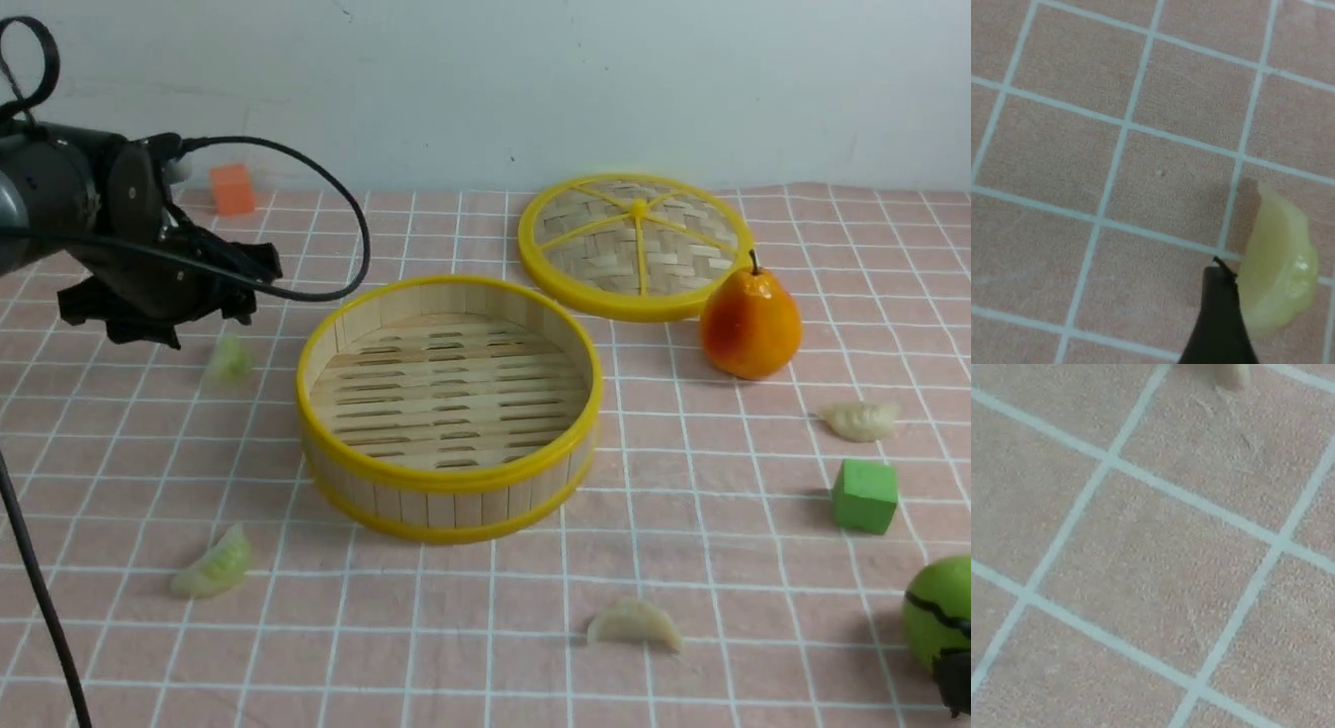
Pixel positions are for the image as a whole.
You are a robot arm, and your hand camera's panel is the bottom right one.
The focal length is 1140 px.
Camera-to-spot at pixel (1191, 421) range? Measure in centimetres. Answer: 28.5 cm.
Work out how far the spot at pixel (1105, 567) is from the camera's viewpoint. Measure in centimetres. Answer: 27.6 cm.
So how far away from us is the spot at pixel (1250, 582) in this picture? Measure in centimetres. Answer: 26.9 cm.
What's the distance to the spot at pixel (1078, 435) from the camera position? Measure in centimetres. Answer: 29.0 cm.
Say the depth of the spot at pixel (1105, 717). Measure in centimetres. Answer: 26.4 cm.
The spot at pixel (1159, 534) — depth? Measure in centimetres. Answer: 27.7 cm.
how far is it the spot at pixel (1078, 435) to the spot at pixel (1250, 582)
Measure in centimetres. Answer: 6.0 cm.
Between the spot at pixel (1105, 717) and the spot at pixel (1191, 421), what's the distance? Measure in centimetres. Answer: 7.7 cm.
